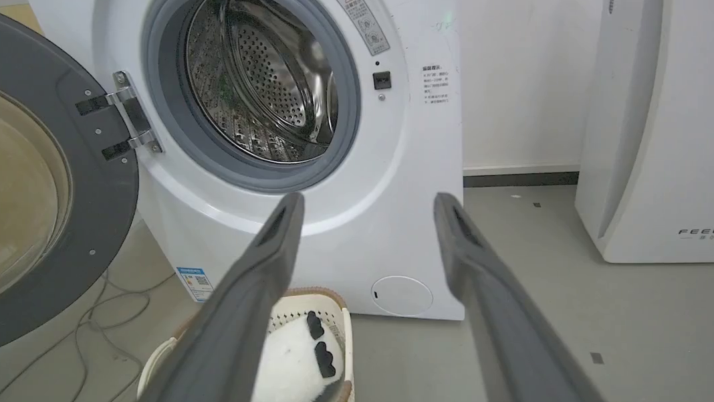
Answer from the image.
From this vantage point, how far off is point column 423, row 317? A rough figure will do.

Roughly 64 centimetres.

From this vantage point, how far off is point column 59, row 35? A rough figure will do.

Roughly 47 centimetres.

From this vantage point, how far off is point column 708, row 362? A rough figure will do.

Roughly 50 centimetres.

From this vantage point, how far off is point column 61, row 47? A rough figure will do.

Roughly 48 centimetres.

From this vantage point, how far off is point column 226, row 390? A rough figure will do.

Roughly 6 centimetres.

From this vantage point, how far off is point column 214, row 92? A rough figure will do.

Roughly 64 centimetres.

